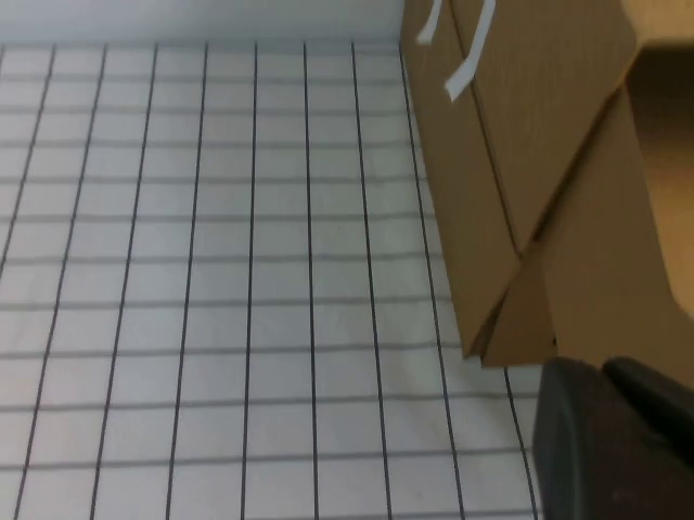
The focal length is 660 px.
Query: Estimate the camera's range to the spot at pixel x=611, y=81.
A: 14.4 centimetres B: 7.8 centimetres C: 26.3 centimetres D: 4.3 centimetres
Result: C: 26.3 centimetres
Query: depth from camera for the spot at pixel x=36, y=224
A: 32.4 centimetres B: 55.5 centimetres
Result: B: 55.5 centimetres
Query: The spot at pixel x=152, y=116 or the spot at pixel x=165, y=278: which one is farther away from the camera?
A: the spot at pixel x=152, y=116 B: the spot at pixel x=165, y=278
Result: A: the spot at pixel x=152, y=116
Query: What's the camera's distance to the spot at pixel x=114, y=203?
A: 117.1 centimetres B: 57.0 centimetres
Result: B: 57.0 centimetres
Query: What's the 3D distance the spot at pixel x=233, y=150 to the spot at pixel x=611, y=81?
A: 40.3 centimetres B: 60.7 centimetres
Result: A: 40.3 centimetres
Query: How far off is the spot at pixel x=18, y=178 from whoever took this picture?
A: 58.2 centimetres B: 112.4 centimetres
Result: A: 58.2 centimetres
